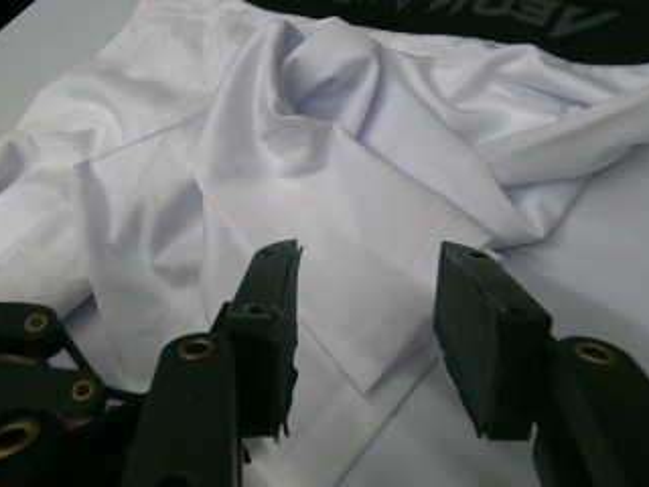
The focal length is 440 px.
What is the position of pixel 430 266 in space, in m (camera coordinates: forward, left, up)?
(0.120, -0.029, -0.006)

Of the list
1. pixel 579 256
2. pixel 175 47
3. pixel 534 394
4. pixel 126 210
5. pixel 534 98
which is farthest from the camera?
pixel 175 47

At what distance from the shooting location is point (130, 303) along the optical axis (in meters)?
0.17

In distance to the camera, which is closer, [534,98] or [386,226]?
[386,226]

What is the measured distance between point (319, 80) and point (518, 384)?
134mm

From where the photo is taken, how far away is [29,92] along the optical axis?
12.85 inches

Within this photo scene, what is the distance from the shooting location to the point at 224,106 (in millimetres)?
168

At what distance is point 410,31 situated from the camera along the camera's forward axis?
191 millimetres

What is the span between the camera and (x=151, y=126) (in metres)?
0.24

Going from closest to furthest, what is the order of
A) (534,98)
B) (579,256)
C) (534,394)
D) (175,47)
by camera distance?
(534,394), (579,256), (534,98), (175,47)

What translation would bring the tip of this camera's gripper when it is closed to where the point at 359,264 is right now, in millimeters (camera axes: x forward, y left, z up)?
(23, -2, 0)

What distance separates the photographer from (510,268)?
13.7cm

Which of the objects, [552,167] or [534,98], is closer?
[552,167]

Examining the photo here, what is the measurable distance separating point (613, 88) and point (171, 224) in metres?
0.17

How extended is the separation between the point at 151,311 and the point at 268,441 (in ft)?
0.23

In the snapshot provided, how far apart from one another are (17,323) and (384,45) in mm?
174

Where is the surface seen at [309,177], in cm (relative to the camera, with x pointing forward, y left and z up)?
(16.2, 0.6, 2.4)

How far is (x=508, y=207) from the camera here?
0.456ft

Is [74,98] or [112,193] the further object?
[74,98]

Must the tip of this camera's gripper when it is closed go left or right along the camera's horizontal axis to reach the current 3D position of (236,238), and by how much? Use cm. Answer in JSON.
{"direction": "left", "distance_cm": 4.1}

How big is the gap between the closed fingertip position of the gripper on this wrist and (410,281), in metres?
0.02

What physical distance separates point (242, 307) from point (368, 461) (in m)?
0.08

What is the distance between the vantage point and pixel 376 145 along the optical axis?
167 mm

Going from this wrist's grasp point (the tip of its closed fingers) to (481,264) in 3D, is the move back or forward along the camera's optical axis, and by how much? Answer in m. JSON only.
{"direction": "back", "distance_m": 0.026}

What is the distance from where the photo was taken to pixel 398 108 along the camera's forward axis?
16.8 cm

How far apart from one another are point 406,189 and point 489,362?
2.85 inches

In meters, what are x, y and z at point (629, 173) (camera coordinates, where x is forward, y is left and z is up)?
(0.138, -0.096, 0.022)
